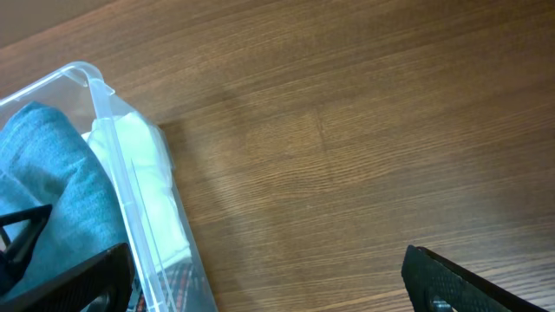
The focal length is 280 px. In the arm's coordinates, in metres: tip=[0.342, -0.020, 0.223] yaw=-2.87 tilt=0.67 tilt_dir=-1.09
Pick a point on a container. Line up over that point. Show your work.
Container: pixel (72, 90)
Going straight down, the gripper lands at: (309, 230)
Offset right in the image ≈ -0.227 m
Offset up in the image ≈ 0.137 m
Image right, in the arm's axes = (cos(yaw), sin(yaw)) = (cos(-2.87), sin(-2.87)) = (-0.963, -0.268)
Image up, in the arm's axes = (-sin(yaw), cos(yaw)) = (0.268, -0.963)
Move = offset right · image right + offset up · image up = -0.227 · (-0.963, -0.268) + 0.137 · (0.268, -0.963) = (0.255, -0.071) m
Target = tip + move = (0.342, -0.020) + (0.255, -0.071) = (0.597, -0.091) m
Distance to move = √(0.255² + (-0.071)²) = 0.265 m
Lined up already (within 0.02 m)? 0.265 ≥ 0.02, so no
